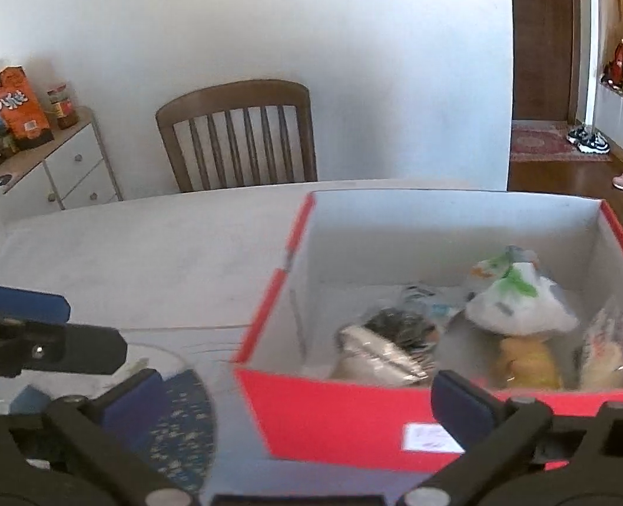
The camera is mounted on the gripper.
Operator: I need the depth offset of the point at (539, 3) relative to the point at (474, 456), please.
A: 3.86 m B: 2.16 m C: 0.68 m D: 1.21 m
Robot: B
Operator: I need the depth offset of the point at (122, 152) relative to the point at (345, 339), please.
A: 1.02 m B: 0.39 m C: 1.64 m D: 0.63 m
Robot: A
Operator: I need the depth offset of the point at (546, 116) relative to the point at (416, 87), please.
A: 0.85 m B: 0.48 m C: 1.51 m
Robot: C
